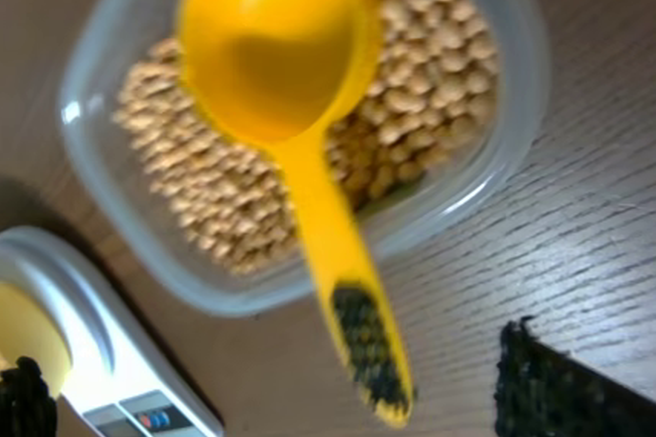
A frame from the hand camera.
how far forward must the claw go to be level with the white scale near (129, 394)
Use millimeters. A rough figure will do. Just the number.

217

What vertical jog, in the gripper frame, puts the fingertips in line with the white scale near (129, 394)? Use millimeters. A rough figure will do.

down 214

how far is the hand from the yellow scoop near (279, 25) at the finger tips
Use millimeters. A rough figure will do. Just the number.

115

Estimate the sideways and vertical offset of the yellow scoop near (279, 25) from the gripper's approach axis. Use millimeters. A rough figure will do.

right 7, then up 60

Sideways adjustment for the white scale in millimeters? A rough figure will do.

left 99

